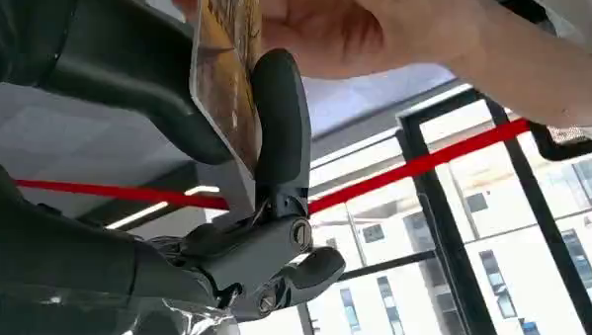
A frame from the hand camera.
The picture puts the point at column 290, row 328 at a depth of 10.6 feet.
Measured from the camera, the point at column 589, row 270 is 9.7 feet away.
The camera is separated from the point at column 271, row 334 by 10.4 feet.
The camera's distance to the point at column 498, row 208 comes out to 10.4 feet.
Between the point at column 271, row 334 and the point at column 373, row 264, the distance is 3.1 feet.
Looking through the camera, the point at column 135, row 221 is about 10.4 feet away.
